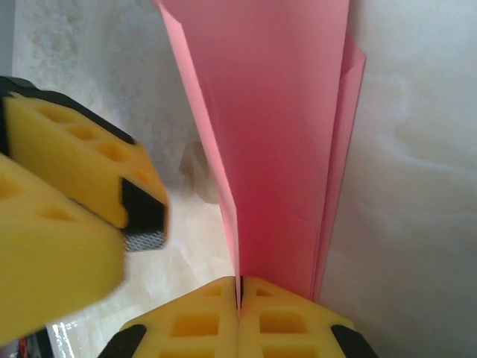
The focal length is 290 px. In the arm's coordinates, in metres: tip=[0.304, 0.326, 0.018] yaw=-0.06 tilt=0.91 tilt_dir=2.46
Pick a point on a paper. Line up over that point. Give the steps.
Paper: pixel (258, 63)
Going straight down, the gripper lands at: (253, 288)
Offset right in the image ≈ 0.012 m
Offset up in the image ≈ 0.069 m
Image right, in the arm's axes = (cos(yaw), sin(yaw)) = (cos(-0.06), sin(-0.06)) = (0.998, -0.060)
Image up, in the arm's axes = (-sin(yaw), cos(yaw)) = (0.060, 0.998)
Move = offset right × image right + offset up × image up = 0.012 × (0.998, -0.060) + 0.069 × (0.060, 0.998) = (0.016, 0.068) m
Goal = tip + move = (0.304, 0.326) + (0.016, 0.068) = (0.320, 0.394) m
Length of the move = √(0.016² + 0.068²) = 0.070 m
Already lined up (within 0.02 m)? 0.070 ≥ 0.02, so no
